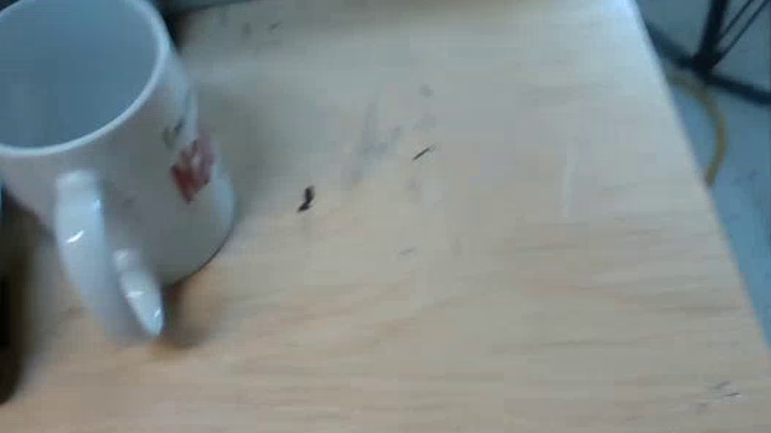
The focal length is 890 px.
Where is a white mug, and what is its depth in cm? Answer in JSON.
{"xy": [88, 141], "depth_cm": 29.8}
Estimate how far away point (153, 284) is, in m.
0.36
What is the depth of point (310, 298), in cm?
36.7
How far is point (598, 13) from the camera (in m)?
0.41
